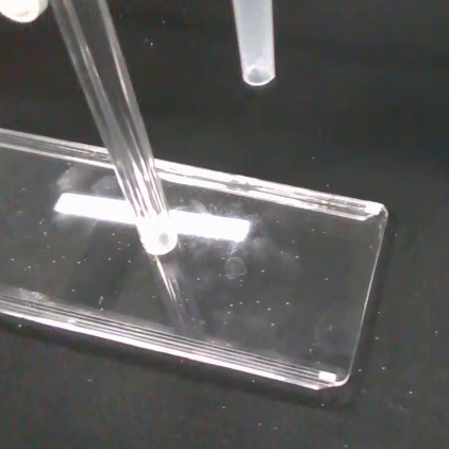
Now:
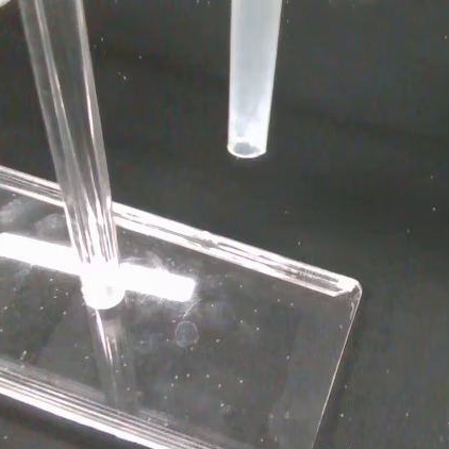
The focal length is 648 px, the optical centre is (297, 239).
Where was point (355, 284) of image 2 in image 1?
[381, 207]
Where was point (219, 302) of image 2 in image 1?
[260, 238]
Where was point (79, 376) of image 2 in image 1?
[149, 313]
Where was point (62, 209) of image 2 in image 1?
[112, 170]
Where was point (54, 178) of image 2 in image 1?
[102, 144]
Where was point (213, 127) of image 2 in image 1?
[237, 76]
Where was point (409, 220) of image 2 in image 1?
[428, 142]
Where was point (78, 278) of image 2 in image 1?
[136, 229]
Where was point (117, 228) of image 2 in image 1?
[162, 182]
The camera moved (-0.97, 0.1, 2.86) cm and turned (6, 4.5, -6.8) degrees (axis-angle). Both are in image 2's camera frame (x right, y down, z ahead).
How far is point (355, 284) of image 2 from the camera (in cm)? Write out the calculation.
Match in image 1: (381, 207)
Lens distortion: small
With the camera's turn undone = (381, 207) rotated by (-6, -4.5, 6.8) degrees = (329, 282)
Disparity in x = 329 - 355 = -26 px
Pixels from centre = 329 - 297 = 32 px
Depth = (focal length * move right - pixels from centre * move ahead) / disparity = (648 * (-0.97) - 32 * 2.86) / (-26) = (-628.56 - 91.52) / (-26) = -720.08 / (-26) = 27.7 cm
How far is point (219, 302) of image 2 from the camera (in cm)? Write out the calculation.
Match in image 1: (260, 238)
Lens distortion: small
With the camera's turn undone = (260, 238) rotated by (-6, -4.5, 6.8) degrees = (205, 299)
Disparity in x = 205 - 219 = -14 px
Pixels from centre = 205 - 297 = -92 px
Depth = (focal length * move right - pixels from centre * move ahead) / disparity = (648 * (-0.97) - (-92) * 2.86) / (-14) = (-628.56 - (-263.12)) / (-14) = -365.44 / (-14) = 26.1 cm
